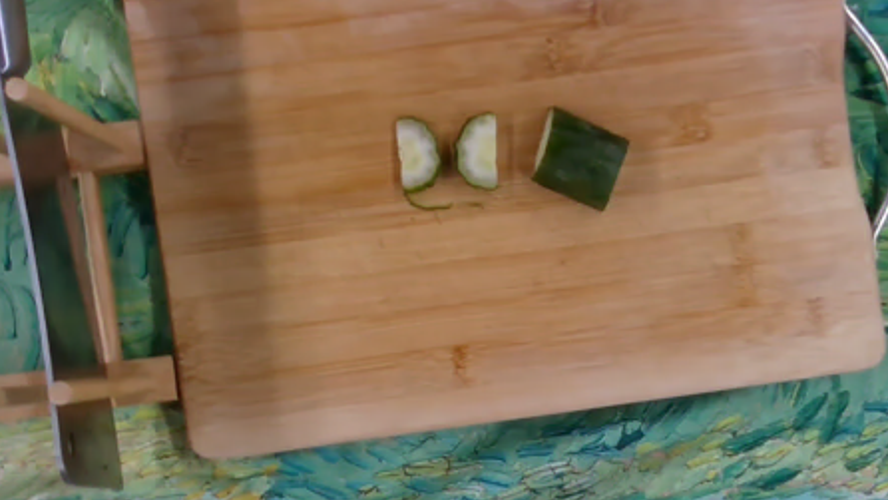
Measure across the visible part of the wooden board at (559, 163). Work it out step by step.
True span ≈ 33.1 cm
Edge pixels: (157, 213), (847, 128)
Span in the image = √((847 - 157)² + (213 - 128)²) = 695 px
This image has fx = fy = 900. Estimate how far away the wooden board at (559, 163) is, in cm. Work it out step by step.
Depth = focal length · true span / span in the image = 900 · 33.1 / 695 = 42.9 cm
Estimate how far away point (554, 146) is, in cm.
41.3
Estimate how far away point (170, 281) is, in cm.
42.7
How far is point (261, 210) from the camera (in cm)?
42.8
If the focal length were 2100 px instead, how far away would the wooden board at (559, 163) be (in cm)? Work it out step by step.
Depth = focal length · true span / span in the image = 2100 · 33.1 / 695 = 100.0 cm
